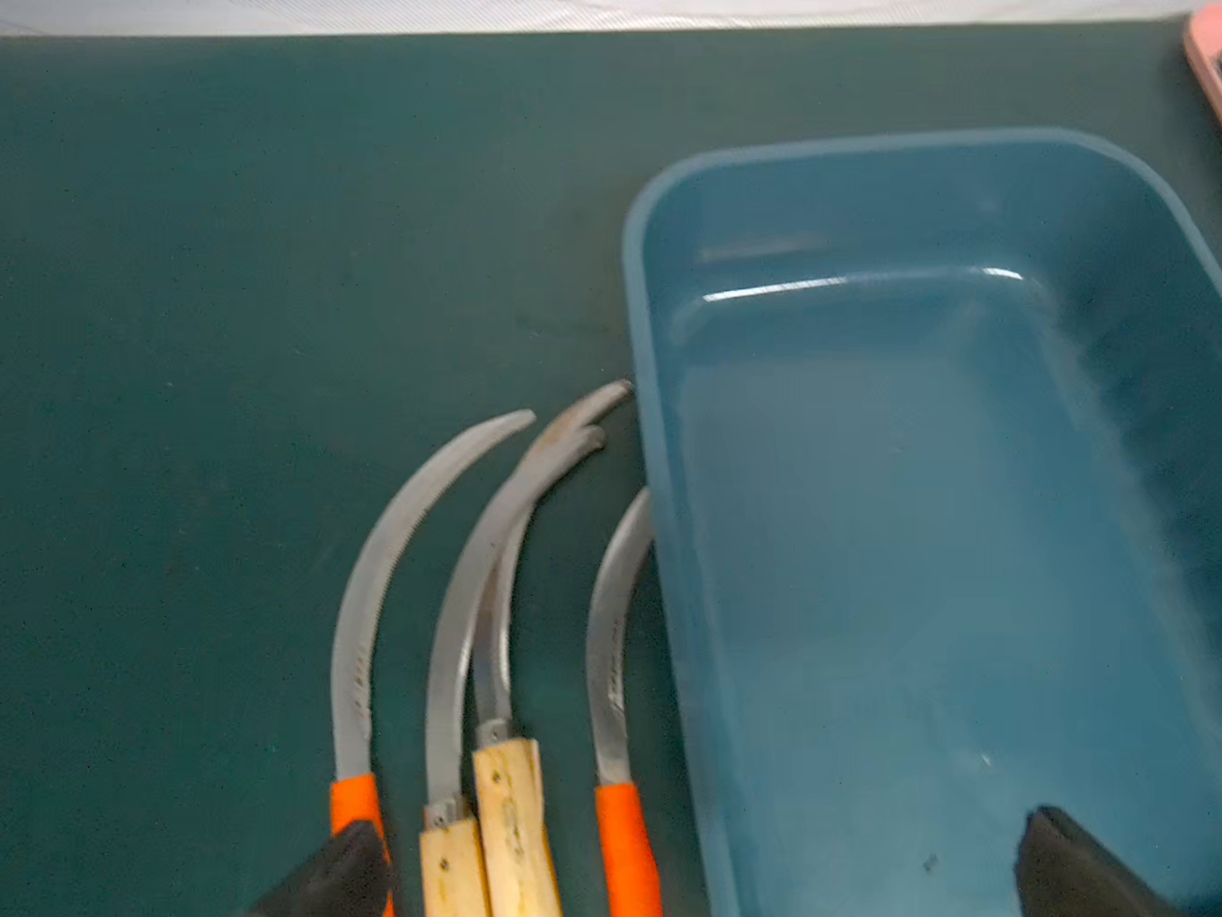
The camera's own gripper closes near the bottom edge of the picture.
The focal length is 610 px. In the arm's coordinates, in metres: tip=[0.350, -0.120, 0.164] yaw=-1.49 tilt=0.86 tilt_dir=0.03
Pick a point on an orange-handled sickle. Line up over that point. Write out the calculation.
Orange-handled sickle: at (644, 896)
Where the gripper would land: (659, 823)
Error right in the image ~ -0.006 m
Error up in the image ~ -0.023 m
Image right, in the arm's axes = (cos(yaw), sin(yaw)) = (cos(-1.49), sin(-1.49)) = (0.081, -0.997)
Image up, in the arm's axes = (-sin(yaw), cos(yaw)) = (0.997, 0.081)
Move = error right * image right + error up * image up = -0.006 * (0.081, -0.997) + (-0.023) * (0.997, 0.081) = (-0.023, 0.004) m
Goal = tip + move = (0.350, -0.120) + (-0.023, 0.004) = (0.327, -0.116) m
Distance to move = sqrt((-0.023)**2 + 0.004**2) = 0.023 m
Already lined up (within 0.02 m)? 0.023 >= 0.02, so no
